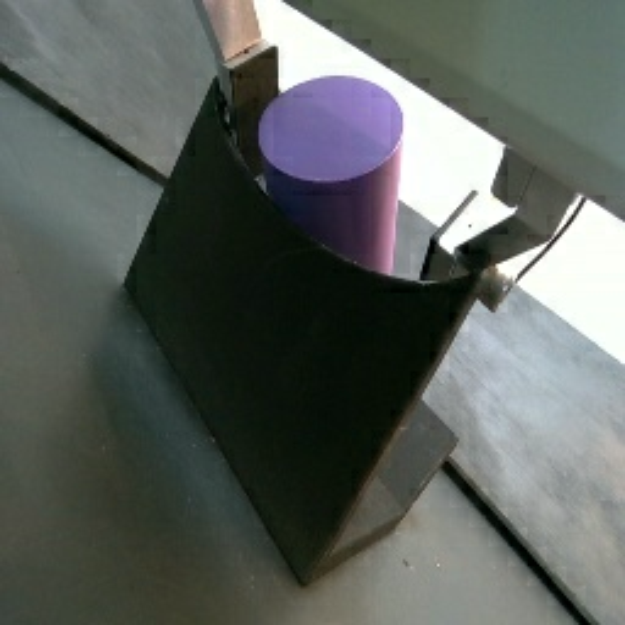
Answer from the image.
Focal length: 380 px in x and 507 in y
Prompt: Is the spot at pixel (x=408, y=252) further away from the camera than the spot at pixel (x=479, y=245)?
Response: yes

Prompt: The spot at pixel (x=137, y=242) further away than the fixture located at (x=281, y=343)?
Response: yes

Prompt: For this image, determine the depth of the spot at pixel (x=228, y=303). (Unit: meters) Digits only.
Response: 0.130

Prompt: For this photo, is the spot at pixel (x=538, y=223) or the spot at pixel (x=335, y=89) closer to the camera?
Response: spot at pixel (x=538, y=223)

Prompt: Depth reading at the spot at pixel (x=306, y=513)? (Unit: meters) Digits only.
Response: 0.105

